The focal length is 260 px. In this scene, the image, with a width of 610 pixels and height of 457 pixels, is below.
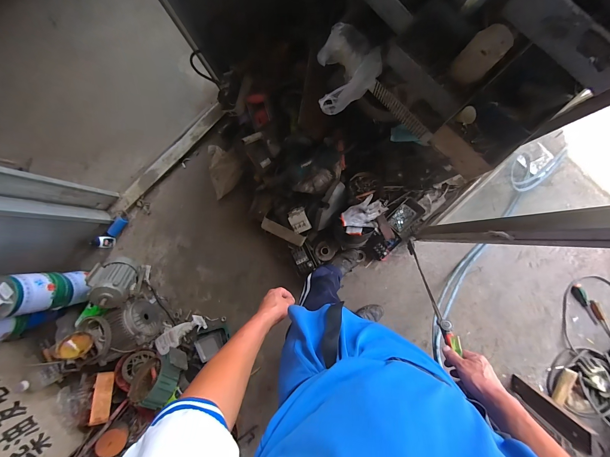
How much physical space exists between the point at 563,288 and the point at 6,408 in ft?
8.506

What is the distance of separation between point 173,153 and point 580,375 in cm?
220.3

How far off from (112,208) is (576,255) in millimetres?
2268

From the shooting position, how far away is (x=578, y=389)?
3.742ft

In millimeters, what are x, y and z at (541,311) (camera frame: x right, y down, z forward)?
(1102, 388, 1204)

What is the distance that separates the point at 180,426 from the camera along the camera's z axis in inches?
10.82

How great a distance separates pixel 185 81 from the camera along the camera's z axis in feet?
4.536

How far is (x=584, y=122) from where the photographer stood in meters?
1.763

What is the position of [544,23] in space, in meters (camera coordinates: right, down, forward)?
(0.396, -0.339, 0.427)

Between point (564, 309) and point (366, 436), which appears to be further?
point (564, 309)

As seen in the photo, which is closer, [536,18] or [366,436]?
[366,436]

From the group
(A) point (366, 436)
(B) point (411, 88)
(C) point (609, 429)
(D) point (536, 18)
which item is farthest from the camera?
(C) point (609, 429)

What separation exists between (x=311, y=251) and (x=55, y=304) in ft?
3.911

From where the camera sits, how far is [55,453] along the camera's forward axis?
1.190 metres

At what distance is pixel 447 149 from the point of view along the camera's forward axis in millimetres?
622

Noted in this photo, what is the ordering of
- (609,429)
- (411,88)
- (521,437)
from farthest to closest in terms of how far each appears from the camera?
(609,429) → (411,88) → (521,437)

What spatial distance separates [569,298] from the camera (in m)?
1.188

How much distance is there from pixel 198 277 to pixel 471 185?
4.687 ft

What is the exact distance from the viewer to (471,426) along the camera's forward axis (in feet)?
0.961

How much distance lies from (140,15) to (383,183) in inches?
57.04

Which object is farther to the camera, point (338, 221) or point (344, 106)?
point (338, 221)

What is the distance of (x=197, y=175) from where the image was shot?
1.385 m

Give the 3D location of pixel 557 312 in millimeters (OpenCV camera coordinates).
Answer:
(1162, 385, 1189)
